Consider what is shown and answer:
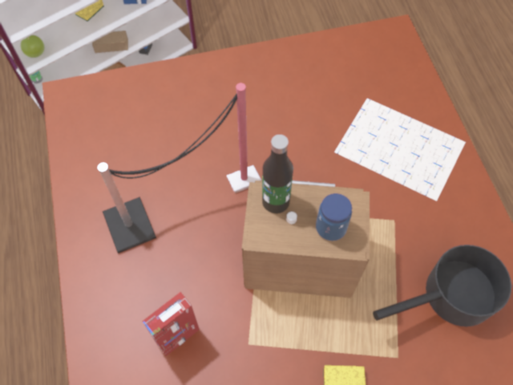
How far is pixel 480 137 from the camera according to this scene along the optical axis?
7.772 feet

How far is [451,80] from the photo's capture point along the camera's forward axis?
2.508 m

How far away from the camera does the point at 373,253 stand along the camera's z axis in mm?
1438

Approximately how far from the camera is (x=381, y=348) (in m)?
1.327

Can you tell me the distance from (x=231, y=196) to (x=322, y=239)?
1.274ft

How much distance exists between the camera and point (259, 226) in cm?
120.6

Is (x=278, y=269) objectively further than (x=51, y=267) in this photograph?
No

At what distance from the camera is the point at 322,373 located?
4.268ft

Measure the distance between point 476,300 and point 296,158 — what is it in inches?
22.69

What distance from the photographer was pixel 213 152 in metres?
1.576

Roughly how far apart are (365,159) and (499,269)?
442 millimetres

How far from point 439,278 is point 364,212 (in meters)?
0.328

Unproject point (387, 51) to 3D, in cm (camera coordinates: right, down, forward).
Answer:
(39.6, -42.5, 174.5)

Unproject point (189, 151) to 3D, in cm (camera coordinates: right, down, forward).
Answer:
(-15.1, -9.1, 130.4)

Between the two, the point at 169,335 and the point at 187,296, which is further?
the point at 187,296

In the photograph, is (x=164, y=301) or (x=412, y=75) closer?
(x=164, y=301)

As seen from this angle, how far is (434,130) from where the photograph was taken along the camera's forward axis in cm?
161.1

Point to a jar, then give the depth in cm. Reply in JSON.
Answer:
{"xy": [333, 216], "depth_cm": 110.8}
